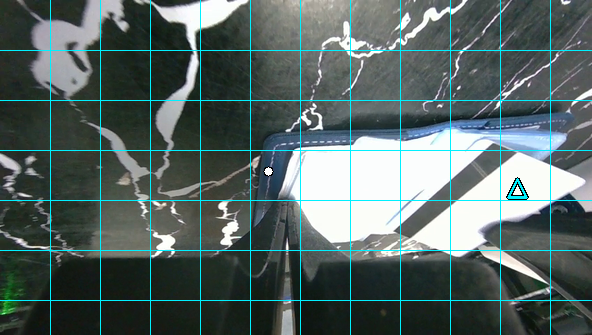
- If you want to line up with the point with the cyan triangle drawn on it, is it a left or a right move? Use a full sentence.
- The point with the cyan triangle drawn on it is positioned to the gripper's right.
